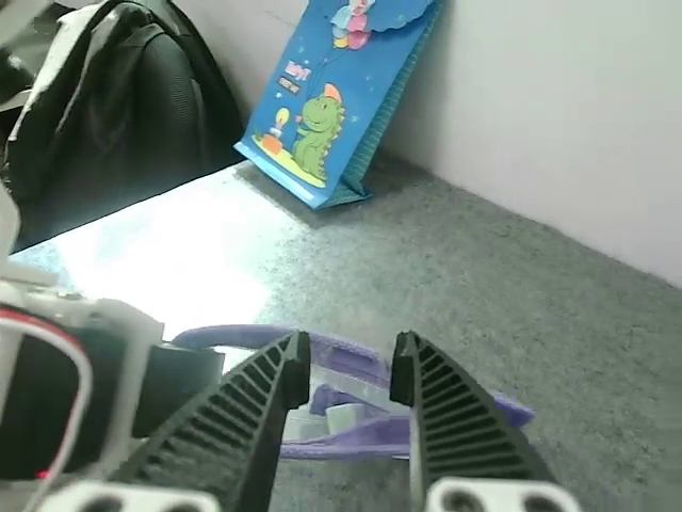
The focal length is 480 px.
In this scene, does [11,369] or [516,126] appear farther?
[516,126]

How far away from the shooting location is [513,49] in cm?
45.5

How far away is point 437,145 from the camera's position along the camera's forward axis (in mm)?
581

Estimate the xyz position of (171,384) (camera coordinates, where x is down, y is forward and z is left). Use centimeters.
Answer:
(3.4, 12.7, 4.8)

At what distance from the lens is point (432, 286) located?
451 millimetres

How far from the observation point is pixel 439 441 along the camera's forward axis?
8.9 cm

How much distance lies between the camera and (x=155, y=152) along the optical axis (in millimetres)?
796

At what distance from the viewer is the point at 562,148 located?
461 millimetres

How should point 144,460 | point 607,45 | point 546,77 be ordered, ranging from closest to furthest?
1. point 144,460
2. point 607,45
3. point 546,77

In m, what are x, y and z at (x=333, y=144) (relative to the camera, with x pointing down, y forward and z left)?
(-0.125, 0.537, 0.021)

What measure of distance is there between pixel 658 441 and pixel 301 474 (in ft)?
0.79

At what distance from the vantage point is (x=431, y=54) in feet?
1.74

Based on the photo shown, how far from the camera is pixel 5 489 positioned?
9.3 centimetres

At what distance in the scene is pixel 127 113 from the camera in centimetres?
79.1

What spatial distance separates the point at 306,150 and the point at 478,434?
1.647 ft

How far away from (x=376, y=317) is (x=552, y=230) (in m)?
0.22

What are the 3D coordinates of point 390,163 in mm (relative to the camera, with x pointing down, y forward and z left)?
(-123, 632, -51)

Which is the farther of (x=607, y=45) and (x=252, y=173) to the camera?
(x=252, y=173)

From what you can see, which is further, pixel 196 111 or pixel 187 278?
pixel 196 111

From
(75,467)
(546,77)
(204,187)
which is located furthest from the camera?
(204,187)

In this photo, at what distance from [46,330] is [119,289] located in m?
0.41

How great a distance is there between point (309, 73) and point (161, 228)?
0.25 metres

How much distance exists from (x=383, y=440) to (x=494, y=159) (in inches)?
15.71
